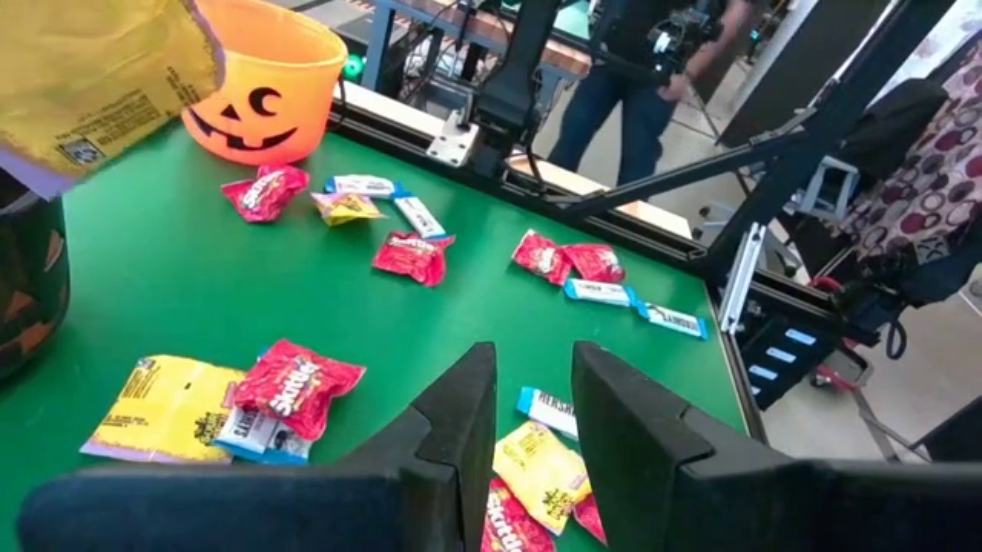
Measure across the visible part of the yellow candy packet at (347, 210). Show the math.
Physical span ≈ 6.3 cm
Edge pixels: (318, 210), (378, 210)
Span in the image = 378 − 318 = 60 px
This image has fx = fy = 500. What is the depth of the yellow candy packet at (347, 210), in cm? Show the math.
Depth = focal length × physical span ÷ span in the image = 500 × 6.3 ÷ 60 = 52.5 cm
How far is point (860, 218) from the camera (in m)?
2.808
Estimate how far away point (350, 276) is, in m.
0.489
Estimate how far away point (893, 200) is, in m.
2.669
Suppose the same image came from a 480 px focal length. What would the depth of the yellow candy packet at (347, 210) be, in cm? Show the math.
Depth = focal length × physical span ÷ span in the image = 480 × 6.3 ÷ 60 = 50.4 cm
